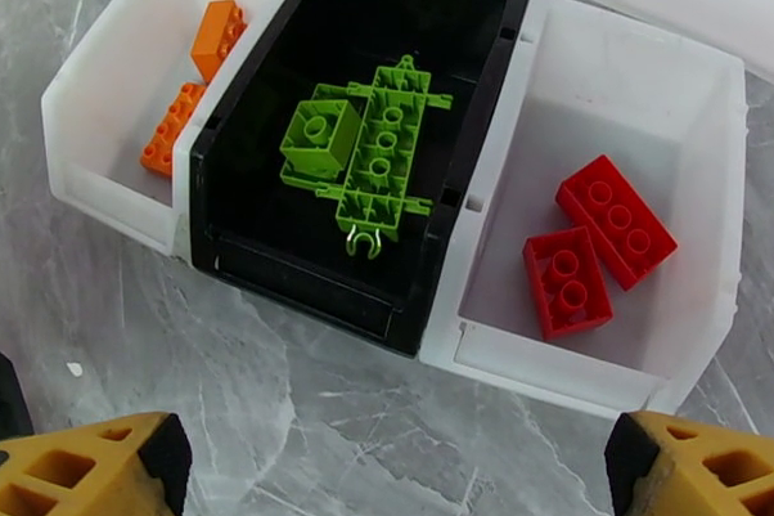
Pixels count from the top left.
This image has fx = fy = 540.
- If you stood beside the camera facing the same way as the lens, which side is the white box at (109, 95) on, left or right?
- Left
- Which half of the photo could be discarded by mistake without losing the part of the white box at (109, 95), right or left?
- Right
